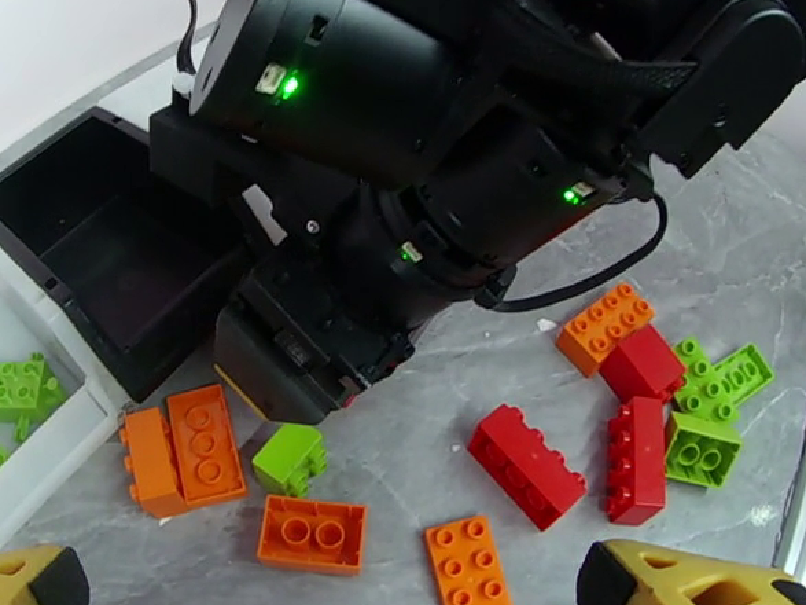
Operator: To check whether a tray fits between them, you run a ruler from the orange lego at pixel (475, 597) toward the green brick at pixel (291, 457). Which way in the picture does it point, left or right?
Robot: left
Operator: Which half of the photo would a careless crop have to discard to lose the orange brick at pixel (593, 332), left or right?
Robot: right
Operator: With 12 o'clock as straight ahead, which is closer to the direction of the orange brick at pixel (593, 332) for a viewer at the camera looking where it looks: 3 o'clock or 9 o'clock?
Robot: 3 o'clock
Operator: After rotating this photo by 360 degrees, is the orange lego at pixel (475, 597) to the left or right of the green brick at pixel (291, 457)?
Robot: right
